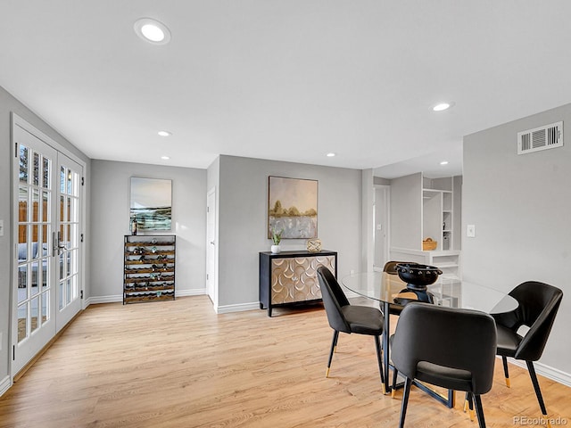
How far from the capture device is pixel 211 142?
339cm

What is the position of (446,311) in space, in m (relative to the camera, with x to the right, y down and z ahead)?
(0.80, 0.49, 1.40)

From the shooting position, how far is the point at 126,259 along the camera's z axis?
450 cm

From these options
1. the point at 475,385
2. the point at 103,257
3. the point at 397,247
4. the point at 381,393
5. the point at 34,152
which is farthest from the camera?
the point at 397,247

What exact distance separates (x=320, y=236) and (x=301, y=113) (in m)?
2.62

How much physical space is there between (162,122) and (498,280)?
364 centimetres

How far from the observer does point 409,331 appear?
152 centimetres

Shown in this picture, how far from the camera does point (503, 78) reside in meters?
1.87

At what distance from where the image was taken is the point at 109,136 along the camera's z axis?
323 centimetres

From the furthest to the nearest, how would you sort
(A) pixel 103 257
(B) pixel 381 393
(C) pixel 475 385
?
(A) pixel 103 257 → (B) pixel 381 393 → (C) pixel 475 385

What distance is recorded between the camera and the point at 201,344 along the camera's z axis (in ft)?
9.86

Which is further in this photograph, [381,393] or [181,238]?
[181,238]

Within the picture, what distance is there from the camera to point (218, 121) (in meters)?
2.71

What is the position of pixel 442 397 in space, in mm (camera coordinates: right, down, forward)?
(1146, 1342, 2047)

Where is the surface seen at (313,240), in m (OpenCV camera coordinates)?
(0.46, 0.43, 4.56)

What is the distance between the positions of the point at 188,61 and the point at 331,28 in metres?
0.87

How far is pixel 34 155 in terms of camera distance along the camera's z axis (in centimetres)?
259

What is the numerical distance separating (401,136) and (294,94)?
1643mm

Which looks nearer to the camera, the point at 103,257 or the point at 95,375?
the point at 95,375

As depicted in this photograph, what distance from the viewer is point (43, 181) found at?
2.77 m

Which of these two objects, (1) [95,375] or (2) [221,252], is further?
(2) [221,252]

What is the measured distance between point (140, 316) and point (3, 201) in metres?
2.34

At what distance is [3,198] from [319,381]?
282 centimetres
